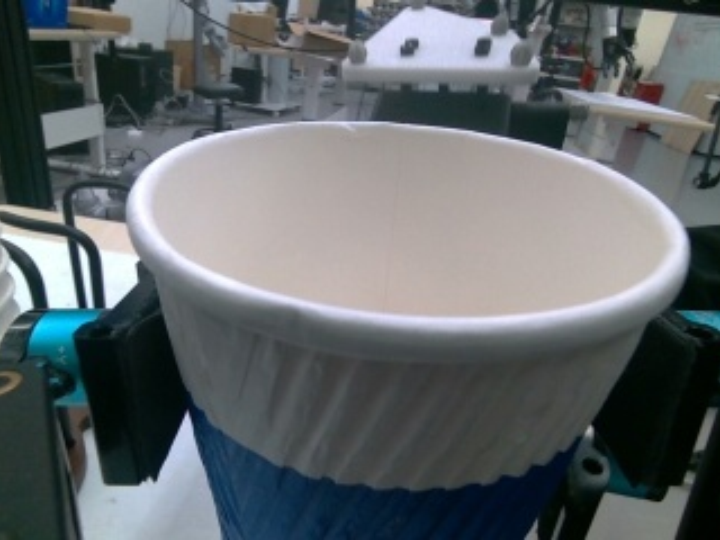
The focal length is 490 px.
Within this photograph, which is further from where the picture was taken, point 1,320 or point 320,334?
point 1,320

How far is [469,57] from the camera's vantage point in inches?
5.28

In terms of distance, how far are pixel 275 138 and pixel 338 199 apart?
0.065ft

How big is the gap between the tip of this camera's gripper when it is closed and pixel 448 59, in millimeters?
70

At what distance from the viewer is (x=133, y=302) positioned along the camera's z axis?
79 millimetres

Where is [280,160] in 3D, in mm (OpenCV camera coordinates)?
(-17, -24, 104)

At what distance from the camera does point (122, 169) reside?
252.8cm

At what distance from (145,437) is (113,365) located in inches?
0.56

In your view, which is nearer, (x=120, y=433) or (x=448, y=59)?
(x=120, y=433)

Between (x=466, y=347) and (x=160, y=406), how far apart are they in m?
0.057

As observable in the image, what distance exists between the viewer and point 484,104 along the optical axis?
134mm

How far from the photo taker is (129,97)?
3.507m

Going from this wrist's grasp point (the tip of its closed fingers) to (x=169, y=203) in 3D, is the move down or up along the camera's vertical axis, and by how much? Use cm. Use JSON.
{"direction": "up", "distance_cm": 1.7}

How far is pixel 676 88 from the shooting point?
12.748ft

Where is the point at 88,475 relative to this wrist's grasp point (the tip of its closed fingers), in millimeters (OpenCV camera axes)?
(-156, 110, 151)

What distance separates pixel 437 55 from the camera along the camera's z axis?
0.446 ft

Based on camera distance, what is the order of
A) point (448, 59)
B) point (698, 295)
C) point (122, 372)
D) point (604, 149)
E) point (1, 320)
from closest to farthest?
point (122, 372) < point (448, 59) < point (1, 320) < point (698, 295) < point (604, 149)

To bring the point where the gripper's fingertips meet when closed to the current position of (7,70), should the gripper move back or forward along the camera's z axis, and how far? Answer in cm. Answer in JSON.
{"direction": "forward", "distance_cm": 92.1}

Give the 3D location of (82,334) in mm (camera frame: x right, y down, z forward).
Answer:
(-42, 10, 72)

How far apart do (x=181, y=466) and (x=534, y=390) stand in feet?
0.914

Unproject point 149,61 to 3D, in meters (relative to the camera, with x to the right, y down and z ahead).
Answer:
(-1.586, -1.569, 3.553)

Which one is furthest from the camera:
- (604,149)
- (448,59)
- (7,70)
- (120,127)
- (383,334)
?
(120,127)

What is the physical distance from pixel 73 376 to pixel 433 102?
110 mm

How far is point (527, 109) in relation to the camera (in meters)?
0.139

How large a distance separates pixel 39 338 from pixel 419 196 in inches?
3.13

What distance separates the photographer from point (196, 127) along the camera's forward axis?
3593 millimetres

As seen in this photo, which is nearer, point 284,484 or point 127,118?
point 284,484
